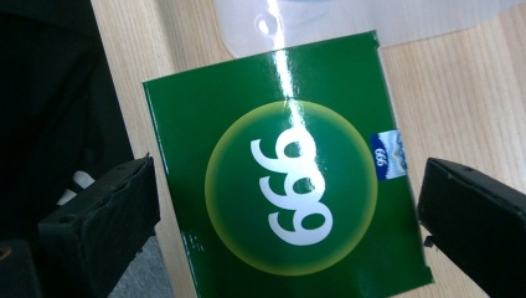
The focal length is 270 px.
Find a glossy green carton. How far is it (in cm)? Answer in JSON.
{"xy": [278, 137], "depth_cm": 8.3}
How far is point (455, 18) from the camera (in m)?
0.17
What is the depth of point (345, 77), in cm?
8.5
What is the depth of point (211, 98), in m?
0.08
